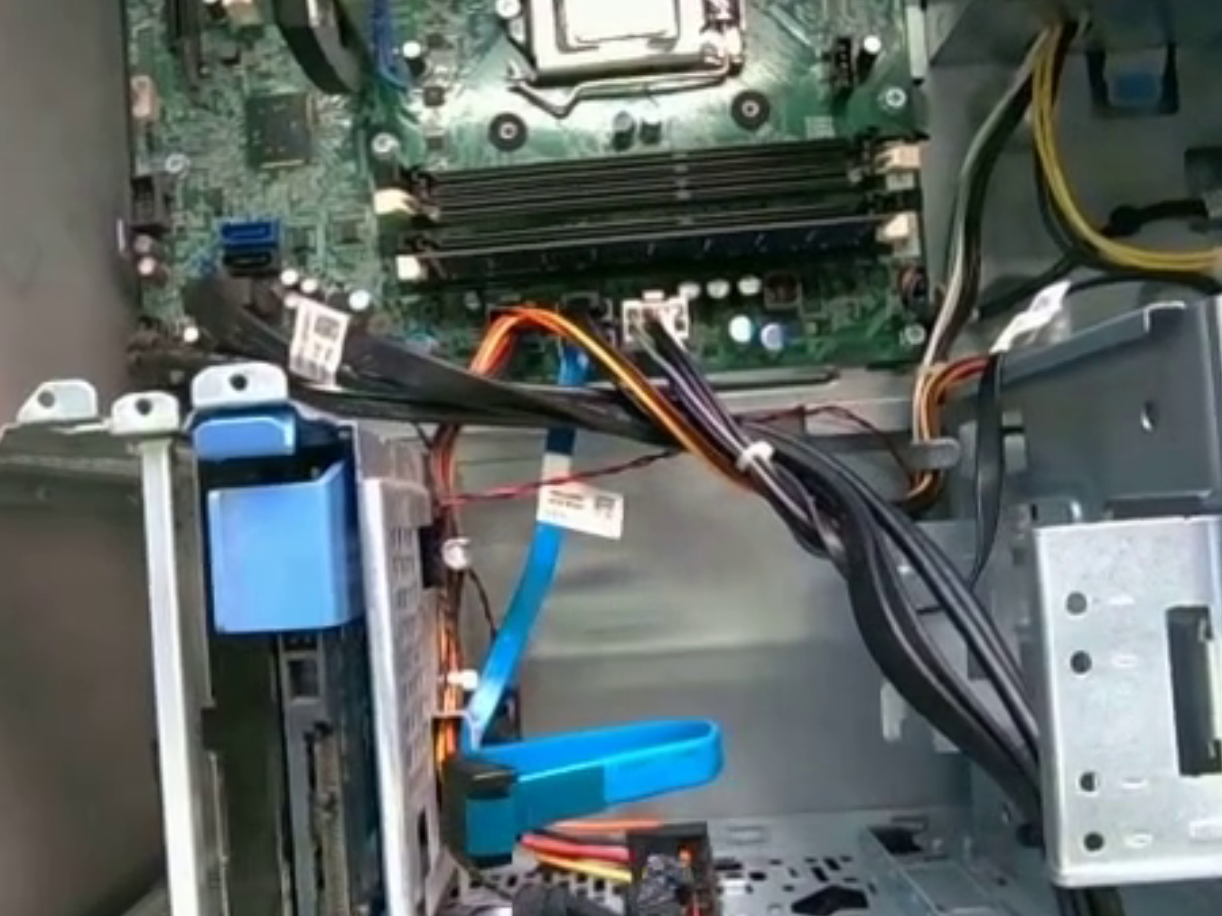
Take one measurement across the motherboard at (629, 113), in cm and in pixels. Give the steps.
Actual size: about 24.3 cm
Edges: (131, 113), (919, 113)
Size in pixels = 919 - 131 = 788 px
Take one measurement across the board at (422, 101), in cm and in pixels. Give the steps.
Actual size: about 24.0 cm
Edges: (134, 118), (908, 75)
Size in pixels = sqrt((908 - 134)^2 + (118 - 75)^2) = 775 px
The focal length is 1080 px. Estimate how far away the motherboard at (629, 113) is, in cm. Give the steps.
Distance from the camera = focal length * actual size / size in pixels = 1080 * 24.3 / 788 = 33.3 cm
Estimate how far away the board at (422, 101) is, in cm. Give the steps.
Distance from the camera = focal length * actual size / size in pixels = 1080 * 24.0 / 775 = 33.4 cm
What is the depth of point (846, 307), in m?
0.326
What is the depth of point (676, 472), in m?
0.347
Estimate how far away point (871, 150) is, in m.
0.311
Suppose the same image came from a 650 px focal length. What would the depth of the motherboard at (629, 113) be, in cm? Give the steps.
Distance from the camera = focal length * actual size / size in pixels = 650 * 24.3 / 788 = 20.0 cm
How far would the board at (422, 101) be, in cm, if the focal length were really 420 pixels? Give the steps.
Distance from the camera = focal length * actual size / size in pixels = 420 * 24.0 / 775 = 13.0 cm
